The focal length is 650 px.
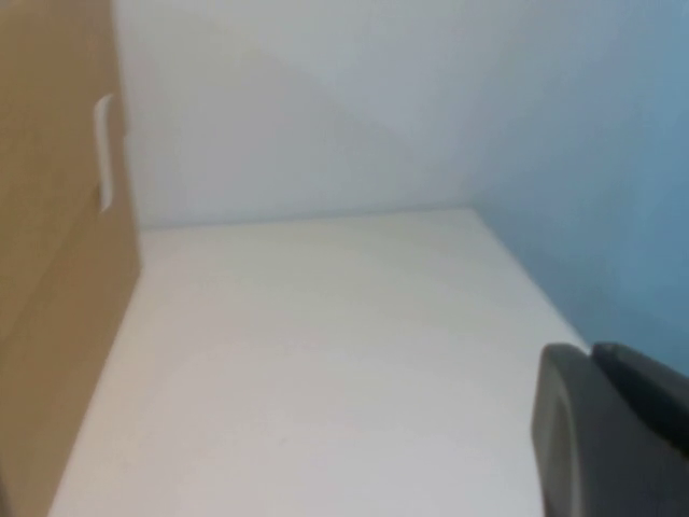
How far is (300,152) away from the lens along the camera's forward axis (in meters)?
0.77

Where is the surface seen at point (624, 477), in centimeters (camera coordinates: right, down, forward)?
(3.2, 2.3, 7.2)

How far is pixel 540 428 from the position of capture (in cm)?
11.6

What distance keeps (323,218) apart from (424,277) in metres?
0.19

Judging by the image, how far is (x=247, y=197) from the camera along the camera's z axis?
0.80m

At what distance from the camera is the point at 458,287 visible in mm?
674

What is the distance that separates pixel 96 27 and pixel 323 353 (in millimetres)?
321

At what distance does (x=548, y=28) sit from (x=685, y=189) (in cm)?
26.8

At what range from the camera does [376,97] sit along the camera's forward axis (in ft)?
2.46

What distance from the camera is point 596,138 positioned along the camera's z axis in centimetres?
80.6

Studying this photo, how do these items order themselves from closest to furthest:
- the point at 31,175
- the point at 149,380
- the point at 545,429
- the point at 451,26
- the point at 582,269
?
the point at 545,429, the point at 31,175, the point at 149,380, the point at 451,26, the point at 582,269

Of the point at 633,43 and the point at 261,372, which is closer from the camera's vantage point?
the point at 261,372

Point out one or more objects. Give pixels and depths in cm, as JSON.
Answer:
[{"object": "blue wall", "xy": [603, 141], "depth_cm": 80.9}, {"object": "white wall", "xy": [303, 108], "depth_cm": 74.7}]

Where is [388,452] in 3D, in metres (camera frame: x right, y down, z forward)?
(0.037, 0.134, 0.466)

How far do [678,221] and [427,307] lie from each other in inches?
15.75

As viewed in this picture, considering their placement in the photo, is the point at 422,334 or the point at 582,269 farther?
the point at 582,269

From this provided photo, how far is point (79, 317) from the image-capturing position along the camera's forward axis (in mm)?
483

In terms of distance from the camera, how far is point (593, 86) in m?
0.77
